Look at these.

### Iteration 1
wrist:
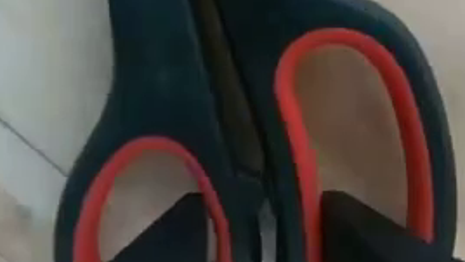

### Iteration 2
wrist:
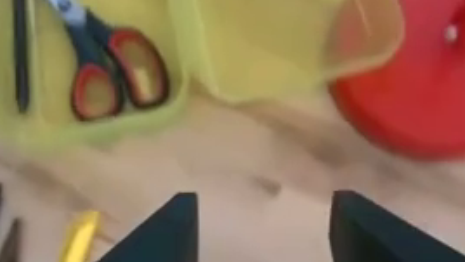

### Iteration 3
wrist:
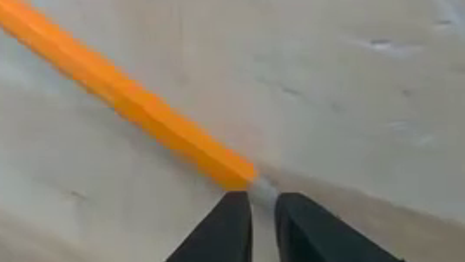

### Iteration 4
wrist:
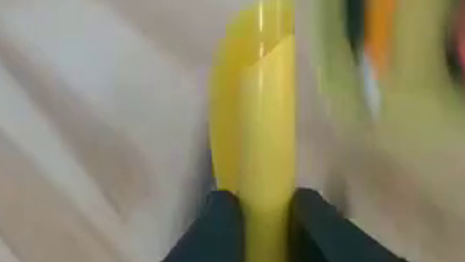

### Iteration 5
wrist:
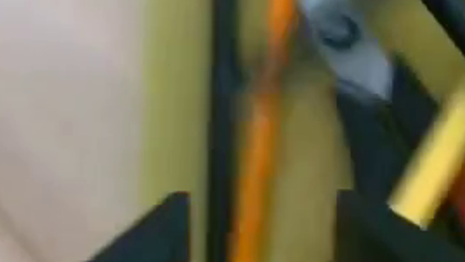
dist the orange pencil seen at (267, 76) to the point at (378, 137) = 4.5 centimeters
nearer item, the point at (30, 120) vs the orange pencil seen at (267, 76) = The orange pencil seen at (267, 76)
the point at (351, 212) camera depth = 9.5 centimeters
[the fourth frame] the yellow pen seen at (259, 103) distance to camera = 10.2 centimeters
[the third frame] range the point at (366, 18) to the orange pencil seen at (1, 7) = 8.6 centimeters
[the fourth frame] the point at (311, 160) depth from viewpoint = 25.2 centimeters
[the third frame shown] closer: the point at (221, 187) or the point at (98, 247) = The point at (221, 187)
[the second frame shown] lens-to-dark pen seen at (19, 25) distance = 43.8 centimeters
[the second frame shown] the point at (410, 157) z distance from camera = 38.4 centimeters
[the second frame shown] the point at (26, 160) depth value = 40.7 centimeters
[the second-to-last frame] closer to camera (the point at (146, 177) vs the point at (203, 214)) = The point at (203, 214)
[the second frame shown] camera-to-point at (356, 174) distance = 38.6 centimeters
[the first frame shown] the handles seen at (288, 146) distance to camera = 9.7 centimeters
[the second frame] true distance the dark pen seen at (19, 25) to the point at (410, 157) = 30.9 centimeters
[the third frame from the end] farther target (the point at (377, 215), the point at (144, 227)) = The point at (144, 227)
